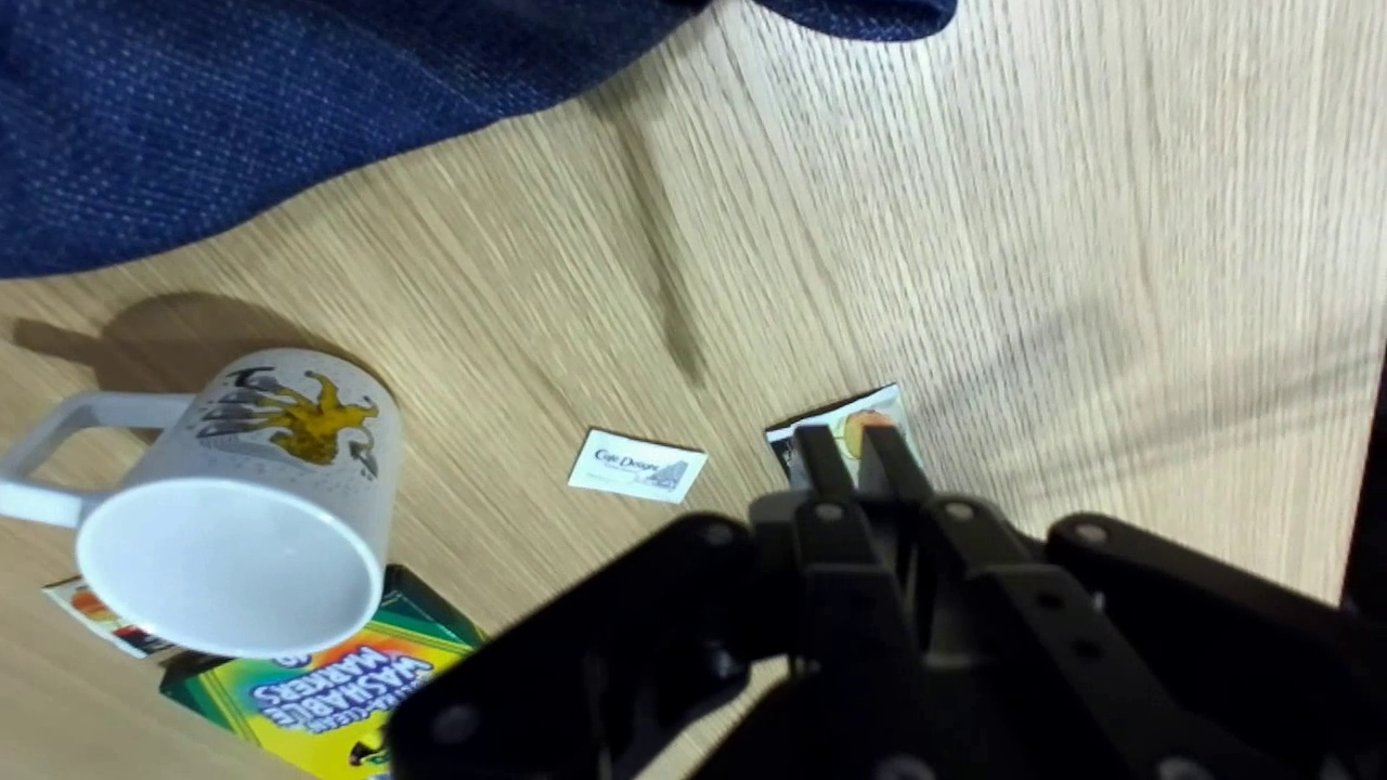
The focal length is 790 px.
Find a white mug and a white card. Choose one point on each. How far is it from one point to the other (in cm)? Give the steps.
White mug: at (233, 537), depth ≈ 32.3 cm
White card: at (629, 467), depth ≈ 37.9 cm
Gap across the image ≈ 15.7 cm
Depth gap = 37.9 − 32.3 = 5.6 cm
Distance = √(gap across the image² + depth gap²) = √(15.7² + 5.6²) = 16.7 cm
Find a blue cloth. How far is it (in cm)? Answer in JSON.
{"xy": [190, 106], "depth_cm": 23.3}
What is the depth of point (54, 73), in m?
0.214
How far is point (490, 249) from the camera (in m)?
0.306
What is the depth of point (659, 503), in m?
0.399
